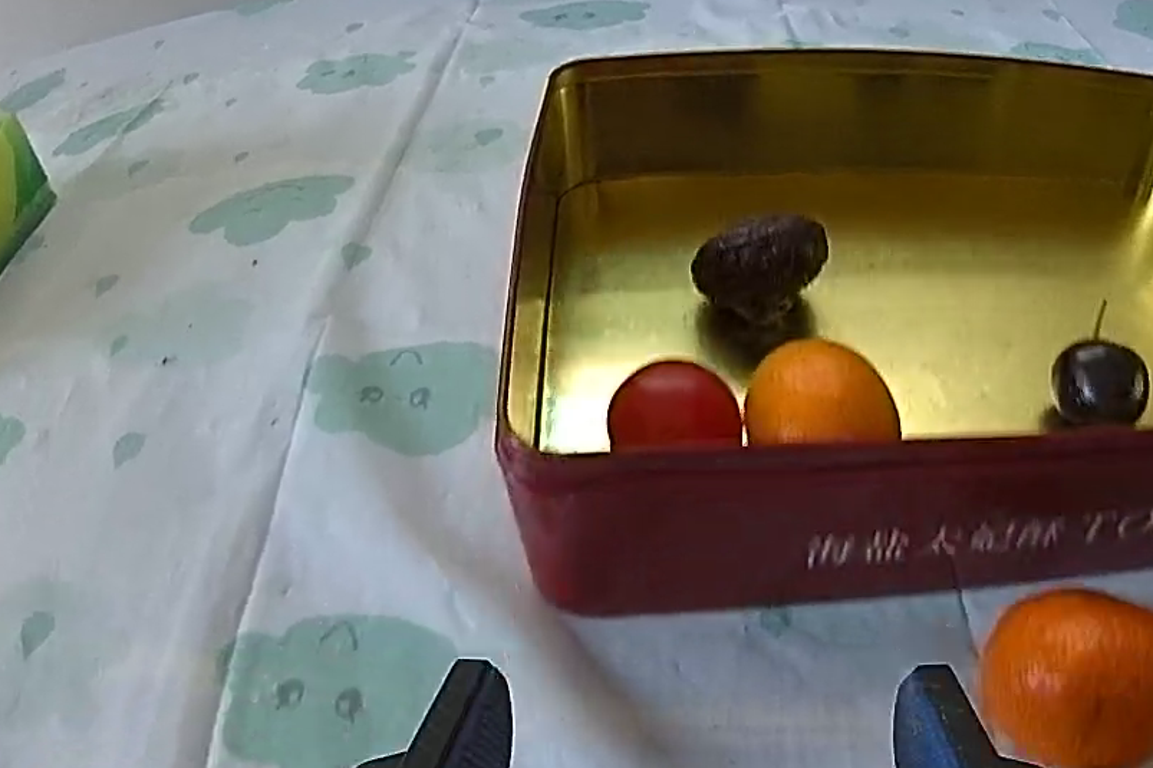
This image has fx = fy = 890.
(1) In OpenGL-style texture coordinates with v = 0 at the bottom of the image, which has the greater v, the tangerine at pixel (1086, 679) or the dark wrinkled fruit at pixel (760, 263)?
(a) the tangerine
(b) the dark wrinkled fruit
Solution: b
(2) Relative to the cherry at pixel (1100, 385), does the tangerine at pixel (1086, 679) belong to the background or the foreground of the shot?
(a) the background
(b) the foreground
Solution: b
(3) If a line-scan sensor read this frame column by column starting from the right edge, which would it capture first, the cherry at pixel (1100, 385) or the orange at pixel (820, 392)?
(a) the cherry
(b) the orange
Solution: a
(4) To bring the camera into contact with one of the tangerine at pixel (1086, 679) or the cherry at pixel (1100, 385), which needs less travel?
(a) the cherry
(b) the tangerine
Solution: b
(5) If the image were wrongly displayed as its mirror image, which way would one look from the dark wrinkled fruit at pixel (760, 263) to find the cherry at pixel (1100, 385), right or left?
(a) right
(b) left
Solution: b
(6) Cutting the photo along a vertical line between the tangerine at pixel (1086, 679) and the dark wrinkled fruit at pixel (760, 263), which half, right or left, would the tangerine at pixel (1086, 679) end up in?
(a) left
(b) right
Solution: b
